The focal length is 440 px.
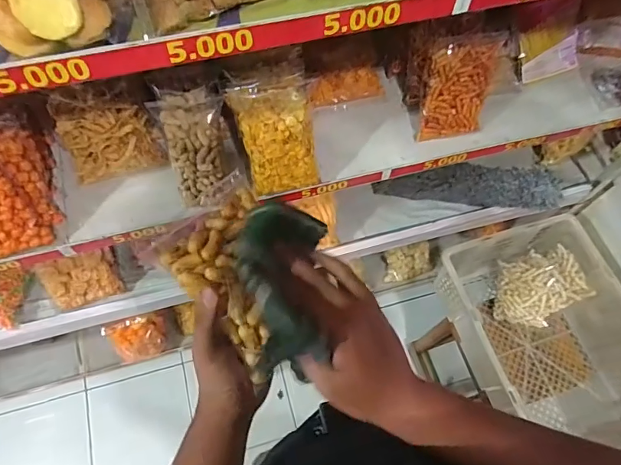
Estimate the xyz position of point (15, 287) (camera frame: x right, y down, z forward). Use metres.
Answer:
(-0.559, 0.105, 0.837)

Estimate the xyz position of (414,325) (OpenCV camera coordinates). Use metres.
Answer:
(0.355, 0.317, 1.505)

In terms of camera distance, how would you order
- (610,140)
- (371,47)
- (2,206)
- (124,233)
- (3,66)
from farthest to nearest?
(610,140) > (371,47) > (124,233) > (2,206) > (3,66)

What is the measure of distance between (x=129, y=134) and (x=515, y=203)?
30.83 inches

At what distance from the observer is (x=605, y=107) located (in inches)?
29.80

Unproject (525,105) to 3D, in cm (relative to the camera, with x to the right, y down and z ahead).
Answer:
(36.9, -21.9, 75.8)

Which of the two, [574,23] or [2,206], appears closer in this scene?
[2,206]

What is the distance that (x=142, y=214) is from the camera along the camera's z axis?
2.158 feet

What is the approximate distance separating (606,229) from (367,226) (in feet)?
1.97

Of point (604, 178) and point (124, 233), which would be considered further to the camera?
point (604, 178)

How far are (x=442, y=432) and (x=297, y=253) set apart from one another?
19.8cm

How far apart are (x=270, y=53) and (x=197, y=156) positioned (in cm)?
17.2

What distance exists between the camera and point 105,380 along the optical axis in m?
1.40

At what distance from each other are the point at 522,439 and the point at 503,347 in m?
0.75

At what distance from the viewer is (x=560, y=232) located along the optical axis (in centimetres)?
105.4

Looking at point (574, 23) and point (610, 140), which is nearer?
point (574, 23)

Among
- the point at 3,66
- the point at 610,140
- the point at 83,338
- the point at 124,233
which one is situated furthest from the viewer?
the point at 83,338

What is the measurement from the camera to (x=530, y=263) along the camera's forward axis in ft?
3.56

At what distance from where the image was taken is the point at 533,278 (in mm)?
1023

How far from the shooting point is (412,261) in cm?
129.6

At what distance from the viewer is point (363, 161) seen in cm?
70.5

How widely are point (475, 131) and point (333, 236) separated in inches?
13.17

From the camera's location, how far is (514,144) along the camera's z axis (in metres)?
0.72
